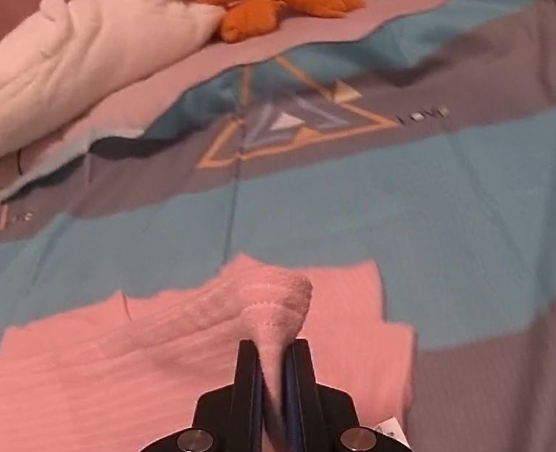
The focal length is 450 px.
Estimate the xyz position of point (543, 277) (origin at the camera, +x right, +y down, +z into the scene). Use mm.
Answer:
(186, 35, 274)

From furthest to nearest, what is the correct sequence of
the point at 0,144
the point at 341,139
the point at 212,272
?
the point at 0,144
the point at 341,139
the point at 212,272

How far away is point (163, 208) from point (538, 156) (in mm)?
396

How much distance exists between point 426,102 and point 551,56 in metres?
0.176

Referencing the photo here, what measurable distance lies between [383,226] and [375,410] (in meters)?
0.171

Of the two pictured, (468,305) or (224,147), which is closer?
(468,305)

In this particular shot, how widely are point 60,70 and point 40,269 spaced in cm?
31.0

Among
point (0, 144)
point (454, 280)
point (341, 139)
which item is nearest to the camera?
point (454, 280)

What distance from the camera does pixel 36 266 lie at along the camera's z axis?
46.7 centimetres

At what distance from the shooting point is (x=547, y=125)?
399 mm

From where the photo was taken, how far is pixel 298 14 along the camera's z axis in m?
0.734

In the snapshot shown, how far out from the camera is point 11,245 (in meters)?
0.541

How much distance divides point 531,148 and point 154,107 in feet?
1.540

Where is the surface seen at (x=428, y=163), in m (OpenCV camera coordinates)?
(0.146, -0.061, 0.416)

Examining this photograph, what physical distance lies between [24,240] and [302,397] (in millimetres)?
569

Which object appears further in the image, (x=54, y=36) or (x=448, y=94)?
(x=54, y=36)

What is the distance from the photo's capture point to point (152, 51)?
0.660 meters

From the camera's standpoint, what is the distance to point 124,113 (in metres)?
0.603

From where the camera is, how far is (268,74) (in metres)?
0.557

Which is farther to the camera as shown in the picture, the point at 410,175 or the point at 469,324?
the point at 410,175

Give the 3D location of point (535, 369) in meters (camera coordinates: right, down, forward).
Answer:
(0.152, 0.083, 0.225)

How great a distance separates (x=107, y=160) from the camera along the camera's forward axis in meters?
0.603

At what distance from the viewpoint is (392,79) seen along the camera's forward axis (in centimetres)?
54.6
